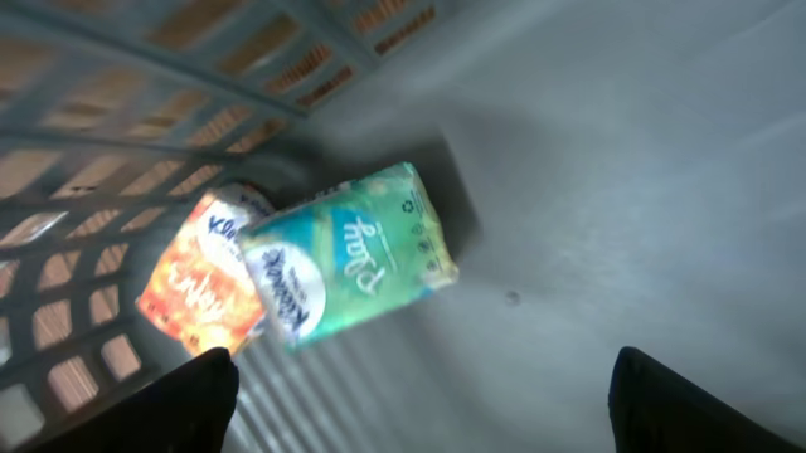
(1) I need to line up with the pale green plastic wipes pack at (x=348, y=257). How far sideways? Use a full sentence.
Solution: In the left-right direction, the pale green plastic wipes pack at (x=348, y=257) is displaced from the claw by 2.1 centimeters to the left.
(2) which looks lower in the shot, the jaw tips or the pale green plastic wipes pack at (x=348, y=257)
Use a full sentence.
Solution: The jaw tips are lower in the shot.
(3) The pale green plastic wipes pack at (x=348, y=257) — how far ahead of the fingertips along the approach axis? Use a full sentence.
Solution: The approach-axis offset between the TCP and the pale green plastic wipes pack at (x=348, y=257) is 6.2 centimeters.
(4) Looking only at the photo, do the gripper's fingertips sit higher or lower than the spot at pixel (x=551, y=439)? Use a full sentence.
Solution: In the photo, the gripper's fingertips appear higher than the spot at pixel (x=551, y=439).
